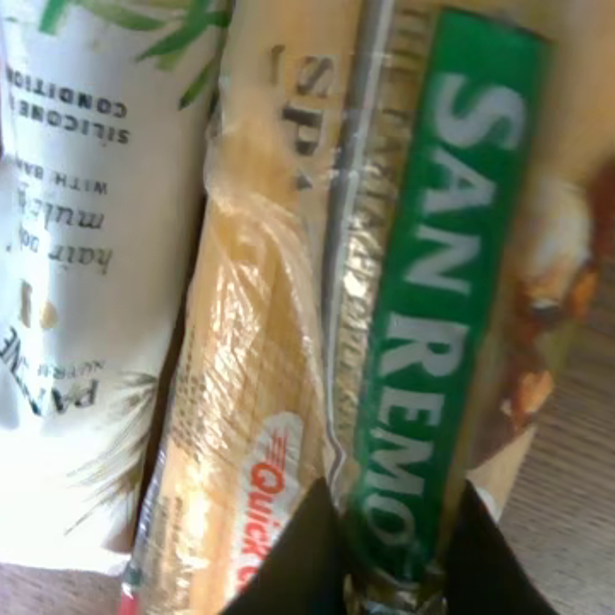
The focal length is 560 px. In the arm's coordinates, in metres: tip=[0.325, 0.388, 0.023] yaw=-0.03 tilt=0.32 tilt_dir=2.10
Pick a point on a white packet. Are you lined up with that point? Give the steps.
White packet: at (5, 373)
Spot straight below the gripper: (388, 509)
Error right in the picture: about -0.069 m
Error up in the picture: about 0.021 m
Picture right, in the arm's axes = (cos(yaw), sin(yaw)) = (cos(-0.03), sin(-0.03)) = (1.000, -0.030)
Picture up, in the arm's axes = (-sin(yaw), cos(yaw)) = (0.030, 1.000)
Move = error right * picture right + error up * picture up = -0.069 * (1.000, -0.030) + 0.021 * (0.030, 1.000) = (-0.068, 0.023) m
Target = tip + move = (0.325, 0.388) + (-0.068, 0.023) = (0.257, 0.411) m
Length of the move = sqrt((-0.068)^2 + 0.023^2) = 0.072 m
Lined up (within 0.02 m)? 0.072 >= 0.02, so no
